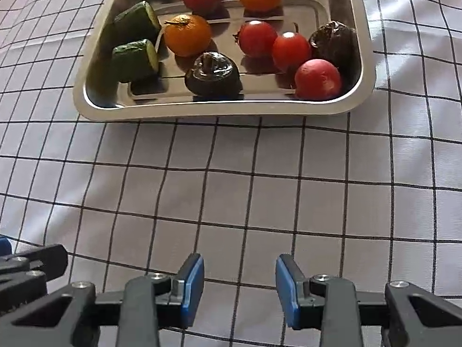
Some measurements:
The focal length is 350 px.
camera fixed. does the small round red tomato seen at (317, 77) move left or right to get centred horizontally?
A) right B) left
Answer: B
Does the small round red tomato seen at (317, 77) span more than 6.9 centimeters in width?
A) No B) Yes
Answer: A
